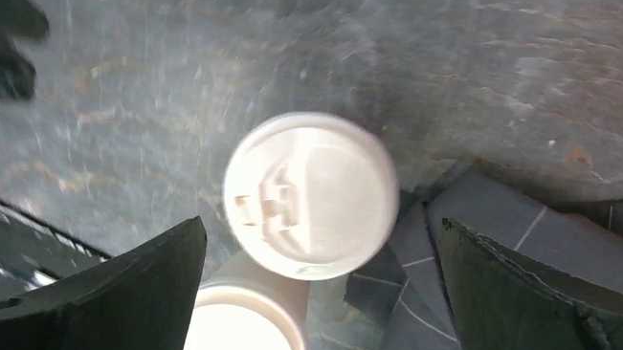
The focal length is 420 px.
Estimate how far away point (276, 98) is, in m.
0.318
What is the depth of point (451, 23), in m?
0.289
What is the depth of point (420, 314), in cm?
30.6
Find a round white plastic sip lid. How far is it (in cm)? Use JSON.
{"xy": [311, 179], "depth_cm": 20.4}
